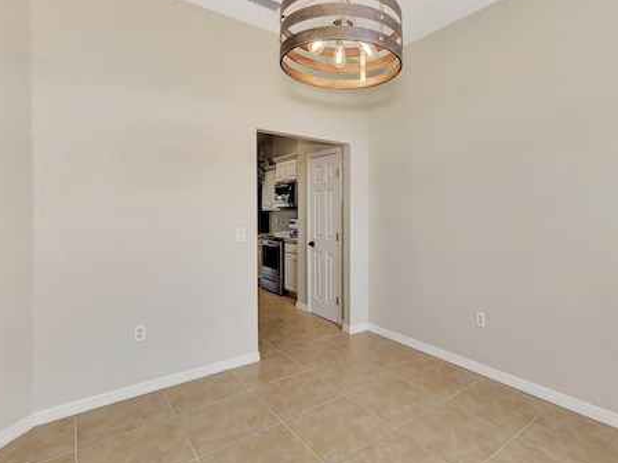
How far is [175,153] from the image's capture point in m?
2.96

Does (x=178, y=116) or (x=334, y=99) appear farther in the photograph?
(x=334, y=99)

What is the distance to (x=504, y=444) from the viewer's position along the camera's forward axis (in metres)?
2.00

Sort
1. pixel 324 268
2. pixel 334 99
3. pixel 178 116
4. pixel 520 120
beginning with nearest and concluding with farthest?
pixel 520 120 < pixel 178 116 < pixel 334 99 < pixel 324 268

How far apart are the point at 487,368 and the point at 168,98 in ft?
11.3

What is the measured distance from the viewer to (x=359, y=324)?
4.07 meters

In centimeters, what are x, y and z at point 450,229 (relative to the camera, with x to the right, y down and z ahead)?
(135, -3, 308)

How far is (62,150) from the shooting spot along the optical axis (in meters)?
2.59

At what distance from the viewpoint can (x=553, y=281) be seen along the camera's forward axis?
2323mm

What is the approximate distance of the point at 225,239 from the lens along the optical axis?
3.22 meters

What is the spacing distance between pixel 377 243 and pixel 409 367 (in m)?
1.40

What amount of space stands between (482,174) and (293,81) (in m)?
2.06

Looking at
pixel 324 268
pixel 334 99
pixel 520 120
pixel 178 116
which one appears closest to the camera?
pixel 520 120

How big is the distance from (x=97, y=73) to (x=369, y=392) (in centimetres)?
311

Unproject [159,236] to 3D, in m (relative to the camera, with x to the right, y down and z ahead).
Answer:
(-1.14, 0.02, 2.94)

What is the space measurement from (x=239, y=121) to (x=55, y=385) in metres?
2.35

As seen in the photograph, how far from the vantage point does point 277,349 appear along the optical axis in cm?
365

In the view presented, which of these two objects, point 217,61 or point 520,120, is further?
point 217,61

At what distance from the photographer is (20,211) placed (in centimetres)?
246

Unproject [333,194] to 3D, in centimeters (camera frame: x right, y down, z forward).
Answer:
(34, -47, 424)

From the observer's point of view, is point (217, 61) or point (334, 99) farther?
point (334, 99)

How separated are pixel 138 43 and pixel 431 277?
3.20 m

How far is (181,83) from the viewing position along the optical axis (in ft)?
9.68
